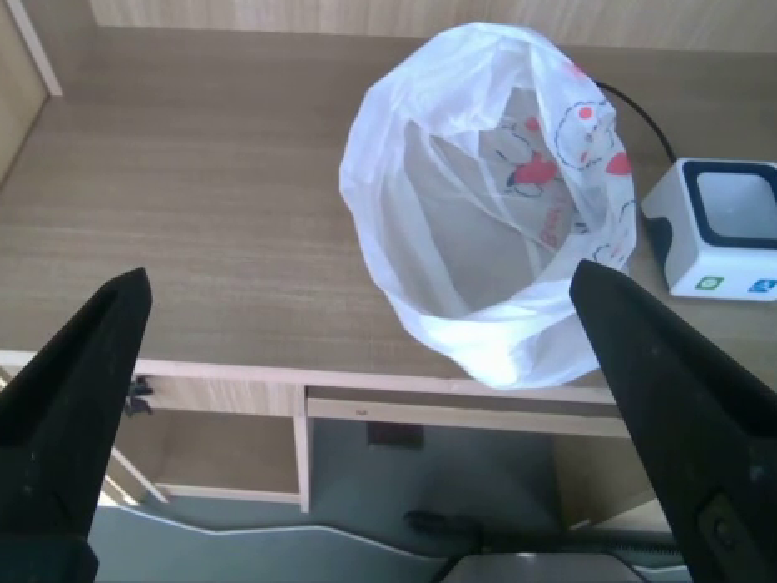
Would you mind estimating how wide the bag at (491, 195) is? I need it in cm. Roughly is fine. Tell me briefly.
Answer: The bag at (491, 195) has a width of 24 cm.
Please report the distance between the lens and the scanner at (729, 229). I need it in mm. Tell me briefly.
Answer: Measured from the camera, the scanner at (729, 229) is 455 mm away.
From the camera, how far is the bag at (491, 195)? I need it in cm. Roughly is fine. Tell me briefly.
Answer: The distance from the camera to the bag at (491, 195) is 54 cm.
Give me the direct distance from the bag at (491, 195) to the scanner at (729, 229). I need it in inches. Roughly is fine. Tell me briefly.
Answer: The bag at (491, 195) and the scanner at (729, 229) are 8 in apart.
